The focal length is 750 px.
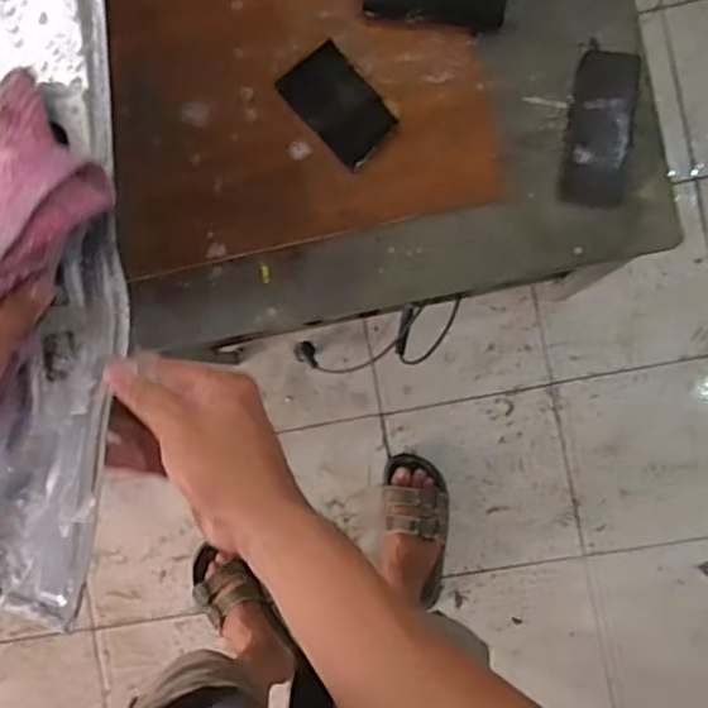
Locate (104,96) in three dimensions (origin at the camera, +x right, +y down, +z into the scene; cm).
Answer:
(-14.9, -15.4, 44.6)

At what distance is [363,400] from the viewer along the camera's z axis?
1.318 meters

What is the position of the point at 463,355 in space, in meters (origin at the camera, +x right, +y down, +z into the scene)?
(0.189, 0.003, 1.290)

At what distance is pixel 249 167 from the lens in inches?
28.87

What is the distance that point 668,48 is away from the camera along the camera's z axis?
1.261 metres

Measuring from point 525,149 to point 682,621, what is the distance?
919 mm

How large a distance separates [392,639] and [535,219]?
43.9 centimetres

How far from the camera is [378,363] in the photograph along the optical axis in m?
1.309

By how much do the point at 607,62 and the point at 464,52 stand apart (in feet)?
0.432

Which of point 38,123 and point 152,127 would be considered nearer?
point 38,123

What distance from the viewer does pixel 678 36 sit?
125.5 centimetres

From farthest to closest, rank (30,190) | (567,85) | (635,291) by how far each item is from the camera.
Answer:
(635,291), (567,85), (30,190)

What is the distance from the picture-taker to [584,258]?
706 millimetres

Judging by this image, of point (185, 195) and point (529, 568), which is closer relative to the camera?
point (185, 195)

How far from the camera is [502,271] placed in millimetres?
708

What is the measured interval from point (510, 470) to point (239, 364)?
50.5 centimetres

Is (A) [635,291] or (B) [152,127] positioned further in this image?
(A) [635,291]

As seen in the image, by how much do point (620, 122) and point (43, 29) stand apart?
48.6 cm

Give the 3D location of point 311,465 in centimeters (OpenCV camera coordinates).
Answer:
(-7.5, 19.9, 132.6)

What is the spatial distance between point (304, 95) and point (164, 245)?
7.95 inches

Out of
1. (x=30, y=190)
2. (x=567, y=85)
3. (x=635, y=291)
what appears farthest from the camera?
(x=635, y=291)

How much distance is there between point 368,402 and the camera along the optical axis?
131.6 cm

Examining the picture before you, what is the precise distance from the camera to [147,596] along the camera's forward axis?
137.2 centimetres
